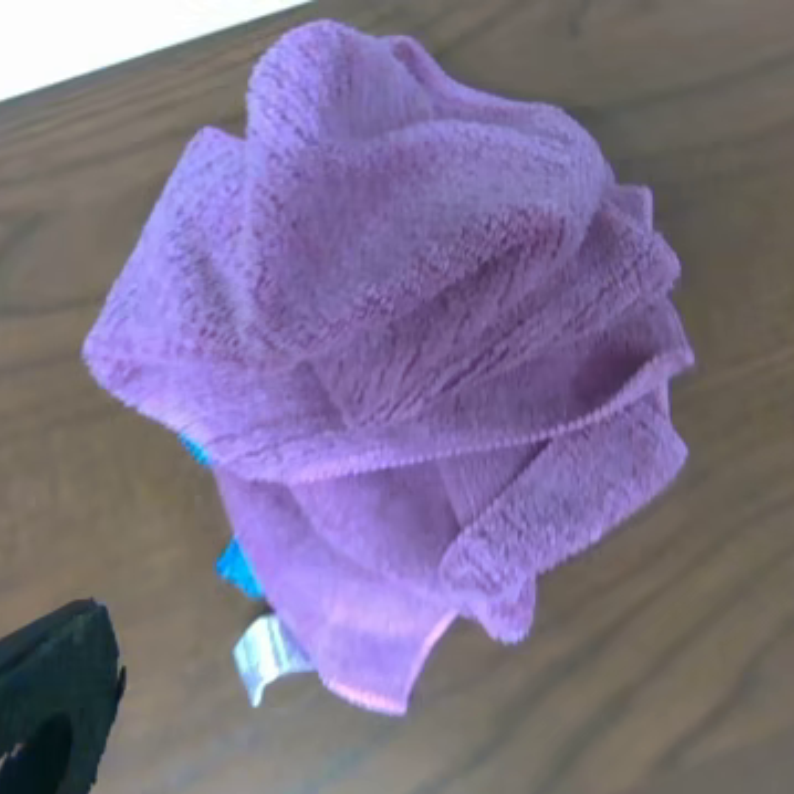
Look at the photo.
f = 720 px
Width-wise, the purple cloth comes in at 18cm.
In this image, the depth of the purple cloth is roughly 20cm.
